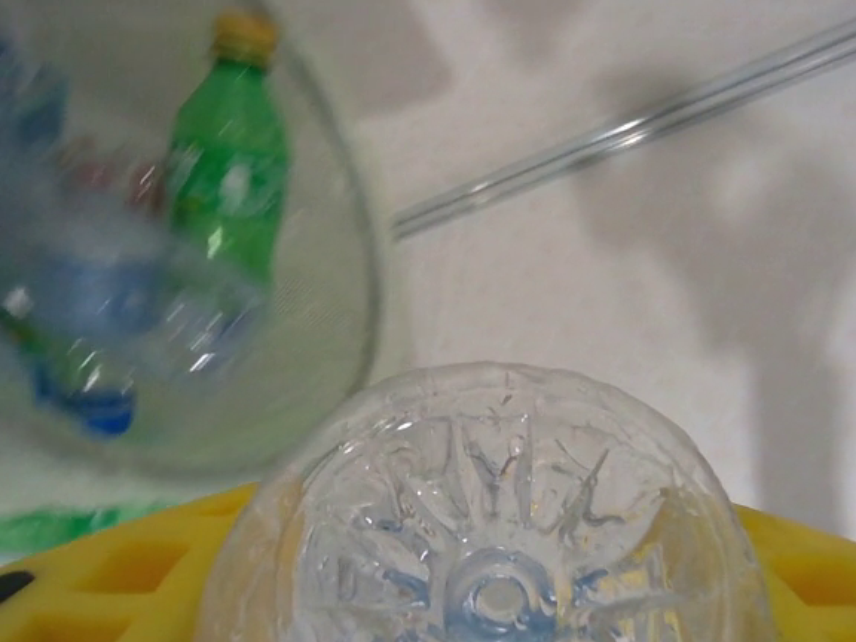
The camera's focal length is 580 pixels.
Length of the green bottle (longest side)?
Somewhere around 0.124 m.
